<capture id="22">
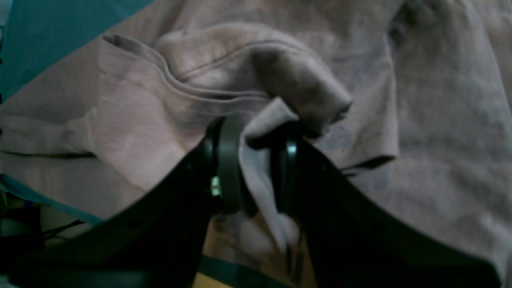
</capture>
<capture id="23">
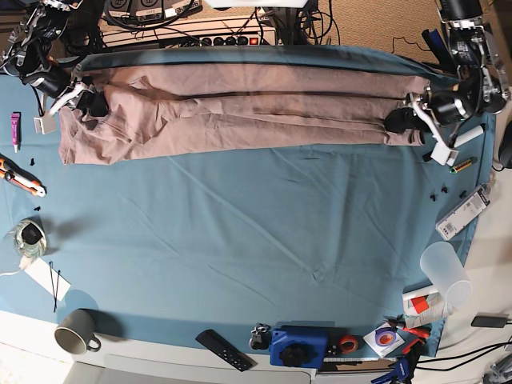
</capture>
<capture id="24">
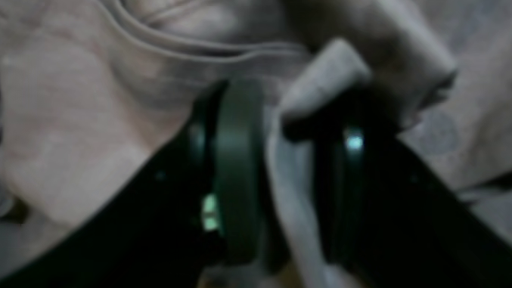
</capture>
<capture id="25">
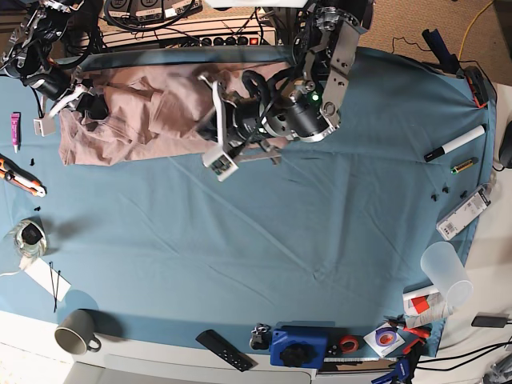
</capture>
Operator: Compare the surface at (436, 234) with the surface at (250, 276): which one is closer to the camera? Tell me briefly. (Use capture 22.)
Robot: Looks like the surface at (436, 234).
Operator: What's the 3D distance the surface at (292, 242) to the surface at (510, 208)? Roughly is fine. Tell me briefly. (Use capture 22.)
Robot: Somewhere around 8cm.
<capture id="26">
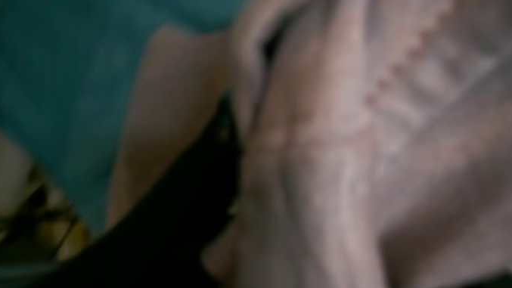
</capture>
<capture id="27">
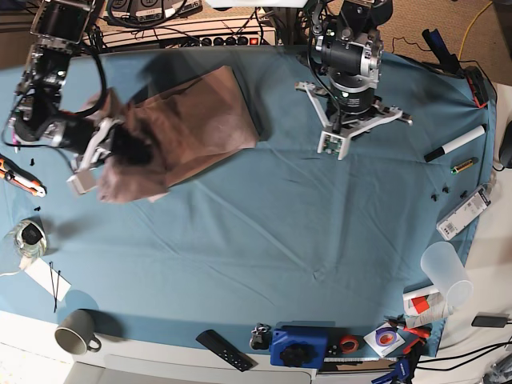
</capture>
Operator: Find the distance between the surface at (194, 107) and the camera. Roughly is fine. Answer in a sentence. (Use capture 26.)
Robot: It's about 23cm away.
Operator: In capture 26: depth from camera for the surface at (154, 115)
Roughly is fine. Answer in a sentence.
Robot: That's 24cm.
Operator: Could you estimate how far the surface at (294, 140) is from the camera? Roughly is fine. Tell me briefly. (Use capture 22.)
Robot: Somewhere near 9cm.
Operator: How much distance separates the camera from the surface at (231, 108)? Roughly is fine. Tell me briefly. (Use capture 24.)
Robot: Depth: 9cm.
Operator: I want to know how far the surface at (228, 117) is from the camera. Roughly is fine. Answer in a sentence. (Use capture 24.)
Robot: It's roughly 9cm from the lens.
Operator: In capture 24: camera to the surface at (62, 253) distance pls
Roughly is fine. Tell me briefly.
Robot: Roughly 6cm.
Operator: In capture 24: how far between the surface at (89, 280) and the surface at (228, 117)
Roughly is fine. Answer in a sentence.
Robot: I'd say 4cm.
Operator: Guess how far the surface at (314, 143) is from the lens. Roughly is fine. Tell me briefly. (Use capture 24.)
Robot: About 10cm from the camera.
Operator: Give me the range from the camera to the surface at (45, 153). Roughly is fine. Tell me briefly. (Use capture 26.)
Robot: Close to 34cm.
